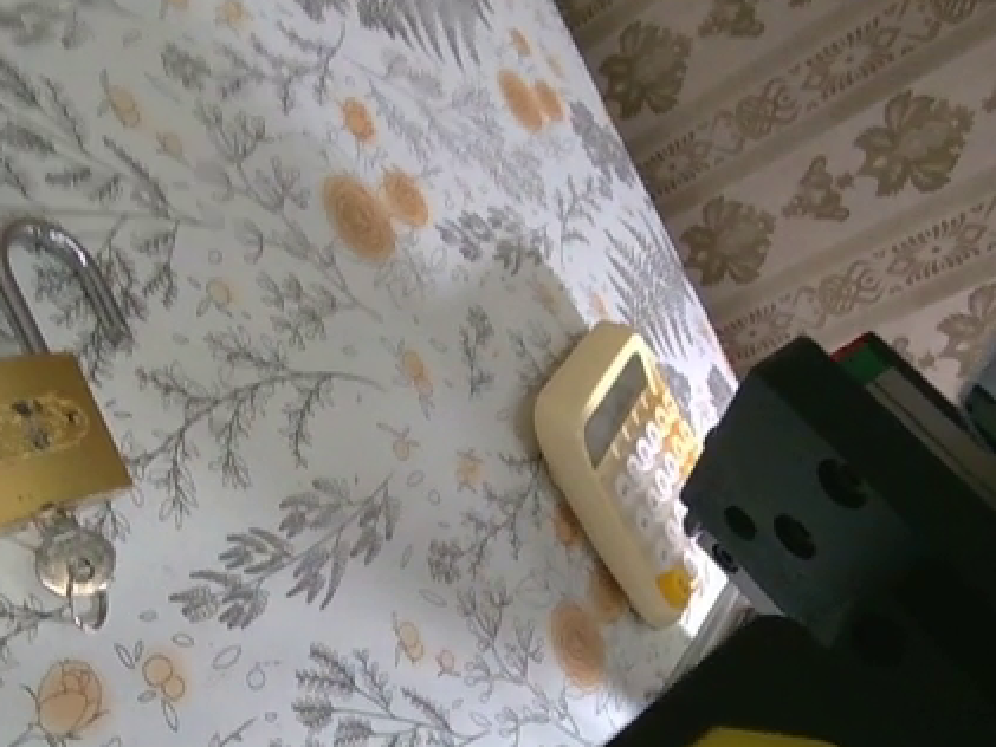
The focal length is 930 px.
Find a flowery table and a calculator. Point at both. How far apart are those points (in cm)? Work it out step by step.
Flowery table: at (296, 230), depth ≈ 34.8 cm
Calculator: at (618, 471), depth ≈ 43.0 cm
Gap across the image ≈ 16.3 cm
Depth gap = 43.0 - 34.8 = 8.2 cm
Straight-line distance = √(gap across the image² + depth gap²) = √(16.3² + 8.2²) = 18.2 cm
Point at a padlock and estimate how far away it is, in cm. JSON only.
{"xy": [1, 438], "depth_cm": 21.4}
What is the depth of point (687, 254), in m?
0.712
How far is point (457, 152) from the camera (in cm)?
46.4
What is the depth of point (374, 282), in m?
0.376
